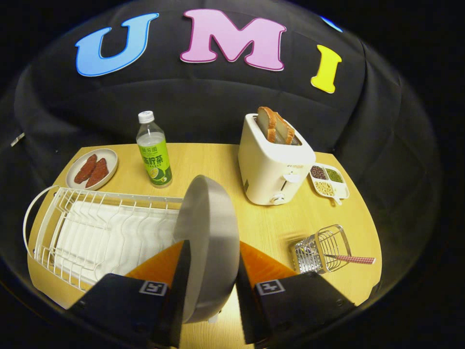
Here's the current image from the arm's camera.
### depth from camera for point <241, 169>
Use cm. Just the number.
40.5

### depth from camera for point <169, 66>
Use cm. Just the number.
33.4

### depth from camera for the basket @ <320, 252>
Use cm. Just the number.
19.6

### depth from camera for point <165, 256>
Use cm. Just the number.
9.7

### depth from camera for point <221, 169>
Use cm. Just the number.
42.4

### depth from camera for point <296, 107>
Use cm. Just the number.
53.5

